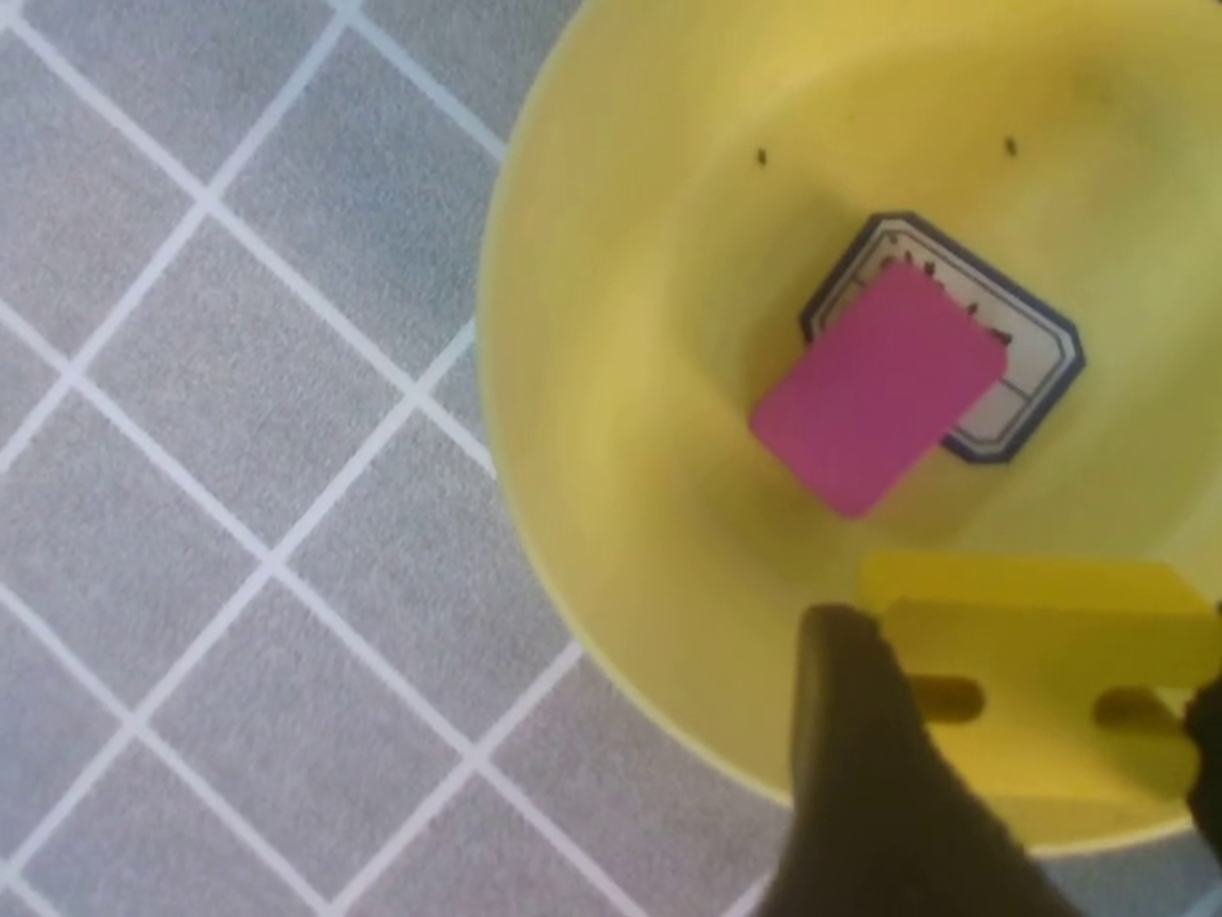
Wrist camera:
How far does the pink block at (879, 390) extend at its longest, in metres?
Somewhere around 0.033 metres.
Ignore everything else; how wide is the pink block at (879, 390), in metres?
Roughly 0.022 metres.
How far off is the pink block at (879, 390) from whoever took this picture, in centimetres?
It's 16.5 centimetres away.
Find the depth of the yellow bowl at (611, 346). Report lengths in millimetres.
About 171 millimetres from the camera.
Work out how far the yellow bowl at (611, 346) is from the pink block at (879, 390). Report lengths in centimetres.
Close to 3.9 centimetres.
